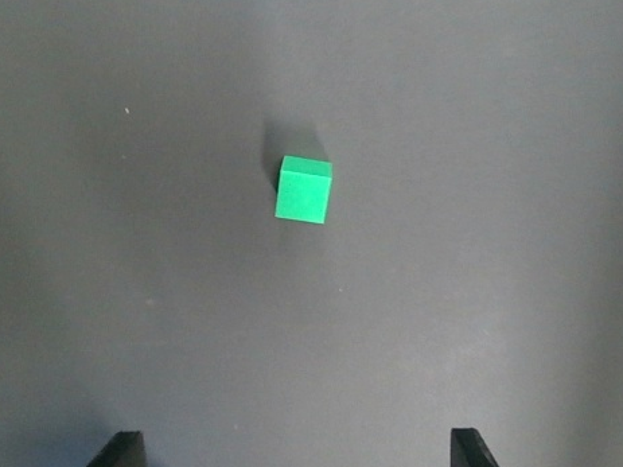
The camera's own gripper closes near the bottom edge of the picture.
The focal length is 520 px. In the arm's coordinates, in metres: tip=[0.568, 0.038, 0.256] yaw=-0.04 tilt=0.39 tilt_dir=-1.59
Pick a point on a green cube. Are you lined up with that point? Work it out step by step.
Green cube: pixel (306, 179)
Going straight down, the gripper lands at: (312, 205)
Gap right in the picture ≈ -0.004 m
Gap up in the picture ≈ 0.019 m
Picture right, in the arm's axes = (cos(yaw), sin(yaw)) = (cos(-0.04), sin(-0.04)) = (0.999, -0.040)
Picture up, in the arm's axes = (-sin(yaw), cos(yaw)) = (0.040, 0.999)
Move = gap right · picture right + gap up · picture up = -0.004 · (0.999, -0.040) + 0.019 · (0.040, 0.999) = (-0.003, 0.019) m
New position = tip + move = (0.568, 0.038) + (-0.003, 0.019) = (0.565, 0.057) m
Distance to move = √((-0.003)² + 0.019²) = 0.019 m
Lined up (within 0.02 m)? 0.019 < 0.02, so yes
